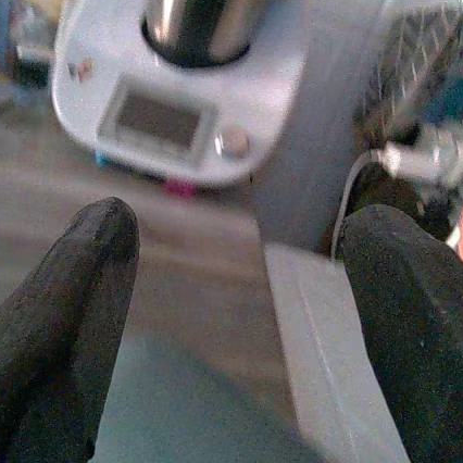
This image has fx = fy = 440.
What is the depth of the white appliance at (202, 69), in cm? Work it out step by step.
True size ≈ 30.1 cm
Opposite edges: (58, 41), (297, 88)
Size in the image = √((297 - 58)² + (88 - 41)²) = 244 px
Depth = focal length × true size / size in the image = 440 × 30.1 / 244 = 54.3 cm
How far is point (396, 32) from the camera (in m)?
0.669
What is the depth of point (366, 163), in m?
0.661
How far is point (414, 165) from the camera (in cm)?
55.9
